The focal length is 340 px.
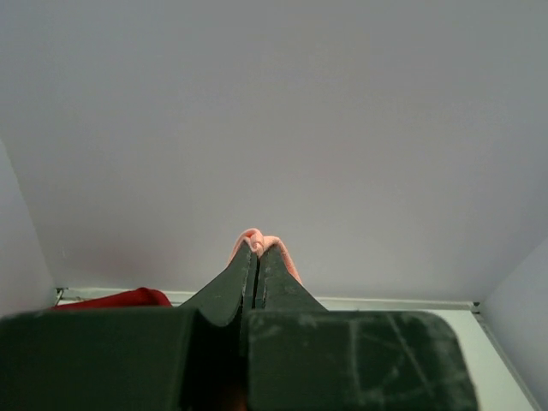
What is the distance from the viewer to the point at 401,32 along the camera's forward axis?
499 millimetres

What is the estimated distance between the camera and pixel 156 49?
0.487m

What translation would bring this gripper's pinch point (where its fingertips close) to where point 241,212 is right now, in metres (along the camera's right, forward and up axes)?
(-0.066, 0.552, 0.011)

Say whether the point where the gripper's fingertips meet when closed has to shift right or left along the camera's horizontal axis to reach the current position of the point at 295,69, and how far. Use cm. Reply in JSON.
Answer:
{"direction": "right", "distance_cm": 3.6}

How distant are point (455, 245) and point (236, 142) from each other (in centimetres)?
60.6

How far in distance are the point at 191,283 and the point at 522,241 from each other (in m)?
0.848

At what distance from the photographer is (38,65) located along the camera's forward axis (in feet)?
1.594

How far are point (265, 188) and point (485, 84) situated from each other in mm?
428

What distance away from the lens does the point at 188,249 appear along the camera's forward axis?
2.482ft

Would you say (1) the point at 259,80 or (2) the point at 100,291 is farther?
(2) the point at 100,291

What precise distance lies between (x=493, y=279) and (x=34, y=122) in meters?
1.148

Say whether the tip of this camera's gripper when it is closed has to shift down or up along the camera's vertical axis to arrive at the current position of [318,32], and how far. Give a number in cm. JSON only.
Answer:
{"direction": "up", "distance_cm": 27.8}

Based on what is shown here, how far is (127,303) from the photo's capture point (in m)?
0.744

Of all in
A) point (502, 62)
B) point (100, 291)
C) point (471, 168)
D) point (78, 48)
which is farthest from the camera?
point (100, 291)

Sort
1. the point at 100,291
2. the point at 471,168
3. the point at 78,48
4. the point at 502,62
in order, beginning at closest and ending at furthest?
the point at 78,48
the point at 502,62
the point at 471,168
the point at 100,291

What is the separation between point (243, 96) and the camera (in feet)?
1.785

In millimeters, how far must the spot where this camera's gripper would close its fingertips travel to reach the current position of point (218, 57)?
438

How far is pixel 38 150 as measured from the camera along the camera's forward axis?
0.569m

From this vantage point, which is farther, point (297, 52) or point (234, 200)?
point (234, 200)

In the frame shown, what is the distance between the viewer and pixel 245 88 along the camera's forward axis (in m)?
0.536

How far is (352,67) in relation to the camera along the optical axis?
0.527 meters

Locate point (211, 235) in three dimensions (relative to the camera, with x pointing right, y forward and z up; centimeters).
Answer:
(-14.1, 73.4, -5.4)

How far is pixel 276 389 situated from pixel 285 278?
68 millimetres

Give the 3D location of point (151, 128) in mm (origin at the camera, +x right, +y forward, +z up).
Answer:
(-212, 566, 138)

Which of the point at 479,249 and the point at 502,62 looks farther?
the point at 479,249

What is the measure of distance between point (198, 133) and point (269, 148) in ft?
0.421

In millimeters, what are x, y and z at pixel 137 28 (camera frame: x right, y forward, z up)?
(-196, 466, 255)
